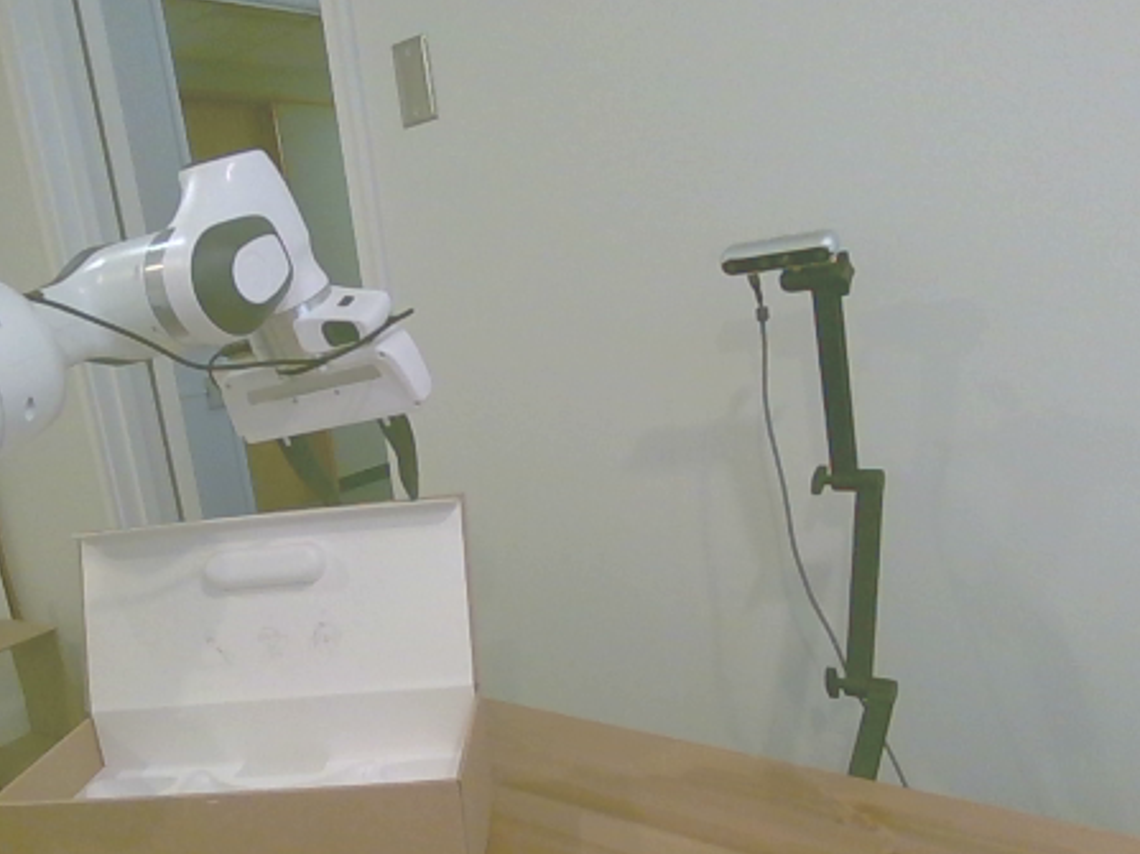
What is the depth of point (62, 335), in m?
0.764
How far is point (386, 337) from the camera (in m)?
0.870
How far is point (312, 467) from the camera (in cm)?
97.9
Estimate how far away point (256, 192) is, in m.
0.805
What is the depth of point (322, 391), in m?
0.916
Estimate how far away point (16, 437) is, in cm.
60.3
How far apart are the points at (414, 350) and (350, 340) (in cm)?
6.2
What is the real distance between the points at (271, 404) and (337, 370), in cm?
8.0
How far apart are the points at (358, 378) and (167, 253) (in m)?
0.205
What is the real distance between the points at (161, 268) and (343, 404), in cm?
21.3
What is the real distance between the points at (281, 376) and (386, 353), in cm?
11.3
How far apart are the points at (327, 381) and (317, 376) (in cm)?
1.0
